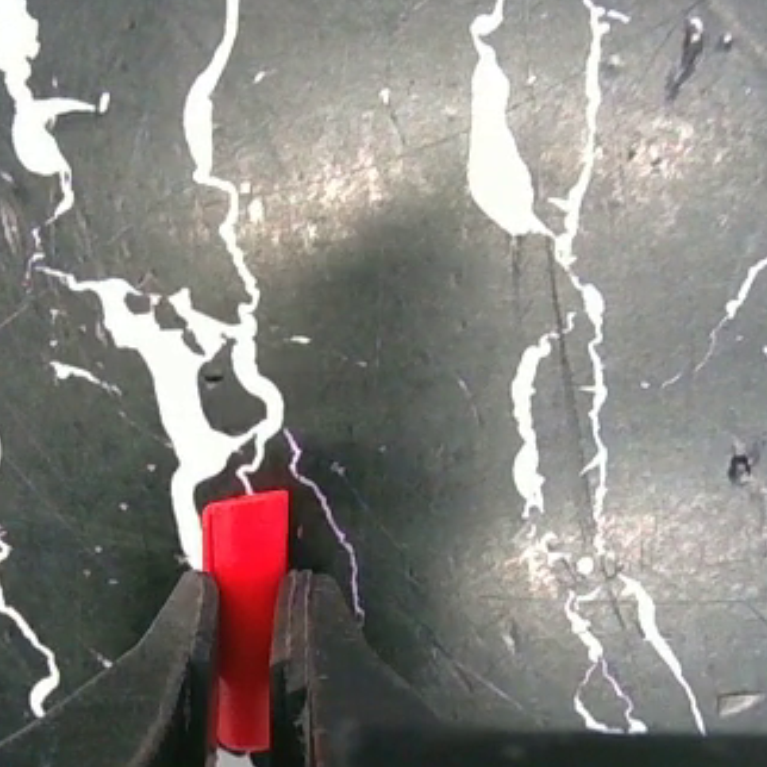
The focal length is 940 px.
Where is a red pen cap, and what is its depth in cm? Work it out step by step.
Location: (244, 537)
Opposite edges: (245, 494), (245, 753)
Size in pixels = 753 - 494 = 259 px
Real size: about 4.2 cm
Depth = focal length * real size / size in pixels = 940 * 4.2 / 259 = 15.2 cm
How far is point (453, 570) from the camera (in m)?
0.151
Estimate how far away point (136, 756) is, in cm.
7.5
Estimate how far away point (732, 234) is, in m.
0.137
